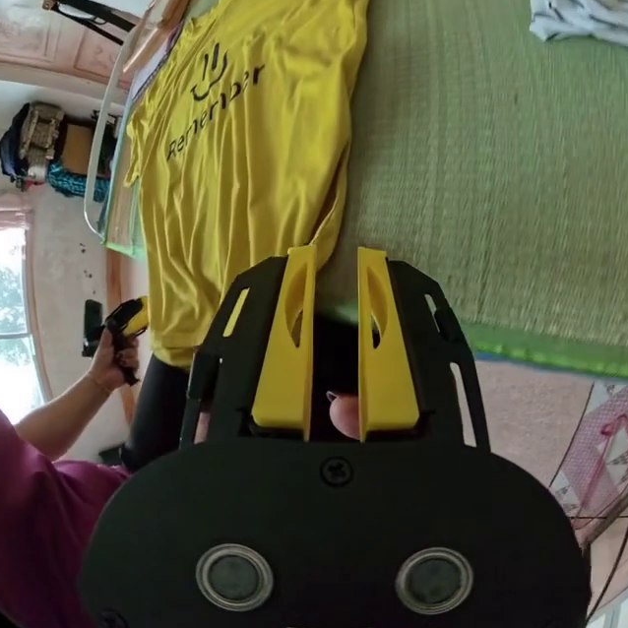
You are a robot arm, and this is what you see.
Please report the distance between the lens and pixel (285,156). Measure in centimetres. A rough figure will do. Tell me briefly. Its depth is about 25 centimetres.
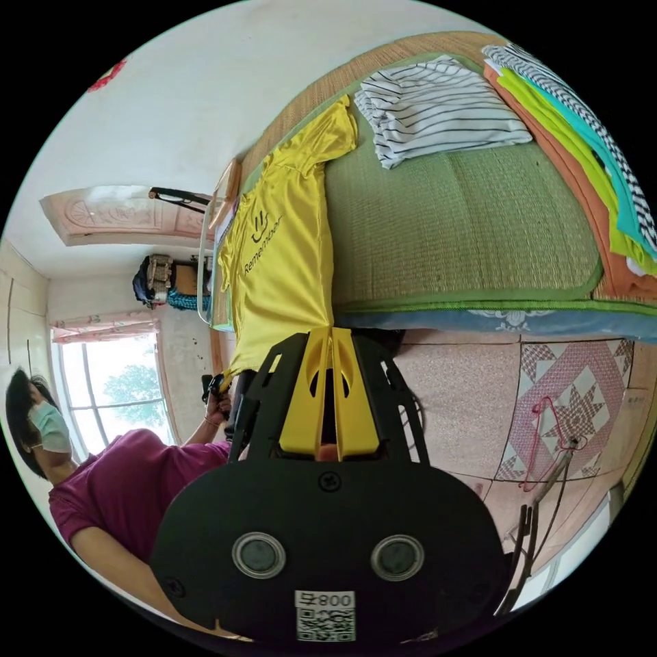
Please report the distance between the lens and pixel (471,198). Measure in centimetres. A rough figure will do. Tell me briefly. Its depth is about 17 centimetres.
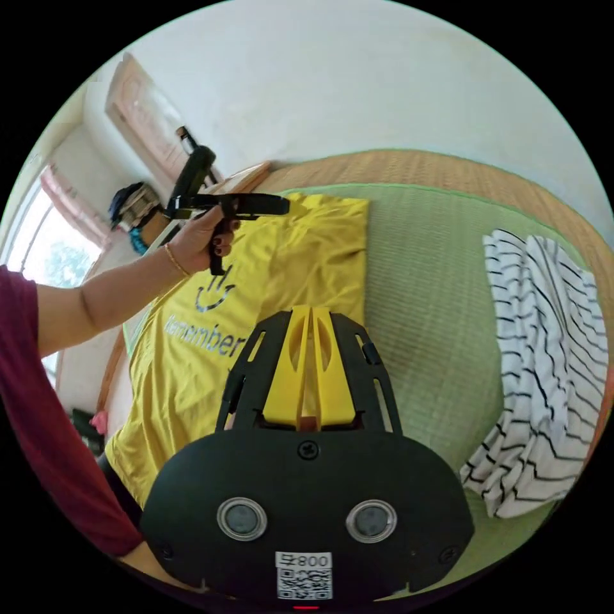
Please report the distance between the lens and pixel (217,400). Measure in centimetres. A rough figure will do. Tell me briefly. Its depth is about 21 centimetres.
